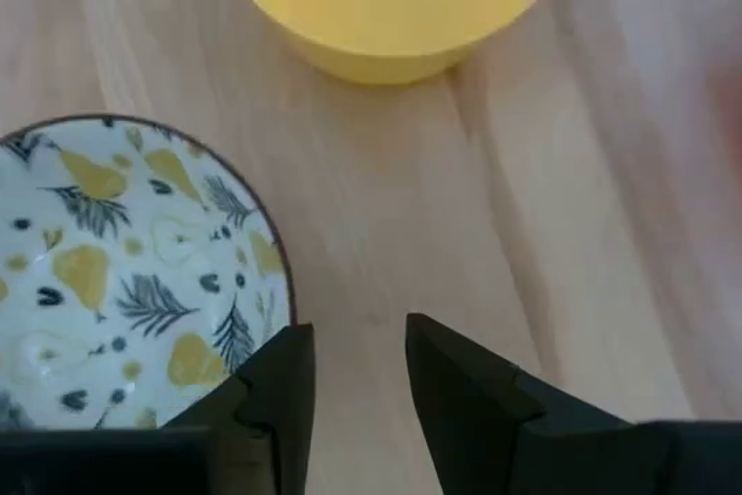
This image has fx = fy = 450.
Operator: How much does the wrist need to advance for the fingertips to be even with the patterned bowl at (77, 281)? Tell me briefly.
Robot: Around 0.054 m to go.
Operator: How far sideways must you move the gripper to be aligned with the patterned bowl at (77, 281)? Tell me briefly.
Robot: From here, 0.098 m left.
